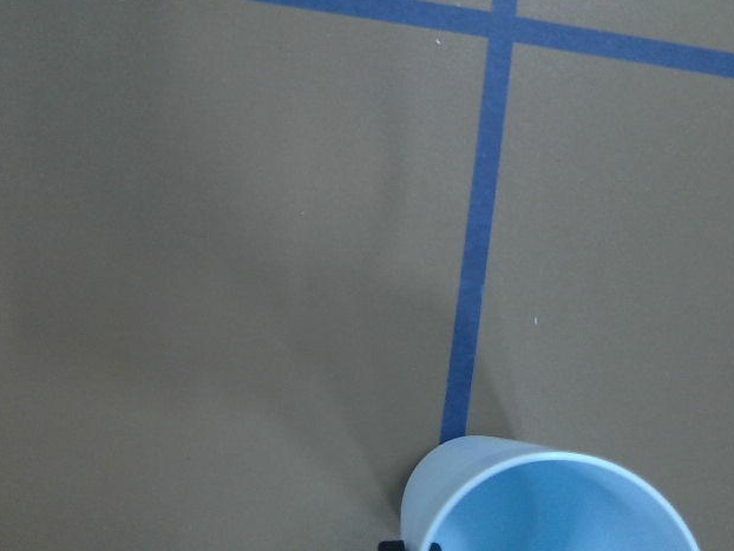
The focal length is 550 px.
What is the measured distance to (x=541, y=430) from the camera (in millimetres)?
220

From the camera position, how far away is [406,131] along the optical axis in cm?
21.0

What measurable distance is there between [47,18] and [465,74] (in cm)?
15.4

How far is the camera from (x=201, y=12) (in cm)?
20.2

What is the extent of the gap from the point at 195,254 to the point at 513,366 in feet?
0.430

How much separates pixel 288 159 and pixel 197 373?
88 mm

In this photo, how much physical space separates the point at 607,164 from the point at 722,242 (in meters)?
0.059

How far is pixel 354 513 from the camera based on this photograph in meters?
0.214

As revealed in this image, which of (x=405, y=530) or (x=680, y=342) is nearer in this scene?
(x=405, y=530)

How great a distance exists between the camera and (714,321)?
0.225 meters

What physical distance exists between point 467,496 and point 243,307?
0.115 metres

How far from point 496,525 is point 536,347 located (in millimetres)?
72

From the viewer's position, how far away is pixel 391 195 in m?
0.211

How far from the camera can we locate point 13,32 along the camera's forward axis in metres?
0.196

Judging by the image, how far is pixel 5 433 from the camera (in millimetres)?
201

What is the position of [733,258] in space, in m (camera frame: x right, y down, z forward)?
(0.151, -0.007, 0.224)

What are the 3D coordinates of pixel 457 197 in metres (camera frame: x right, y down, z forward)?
(0.035, -0.030, 0.213)

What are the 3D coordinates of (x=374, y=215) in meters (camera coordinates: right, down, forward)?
(0.003, -0.023, 0.210)

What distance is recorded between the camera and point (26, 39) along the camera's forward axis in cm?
19.6

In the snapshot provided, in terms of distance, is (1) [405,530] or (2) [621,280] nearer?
(1) [405,530]

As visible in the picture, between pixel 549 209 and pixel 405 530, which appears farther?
pixel 549 209
